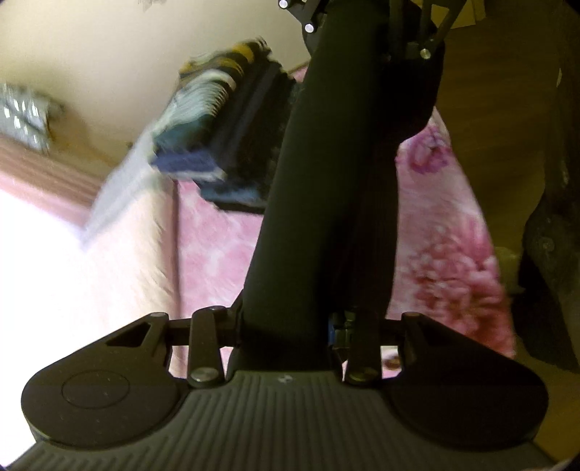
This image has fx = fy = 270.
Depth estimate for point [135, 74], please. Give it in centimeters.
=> 130.0 cm
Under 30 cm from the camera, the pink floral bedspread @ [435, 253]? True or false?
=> False
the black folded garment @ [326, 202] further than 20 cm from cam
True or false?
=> False
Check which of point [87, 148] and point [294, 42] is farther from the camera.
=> Point [87, 148]
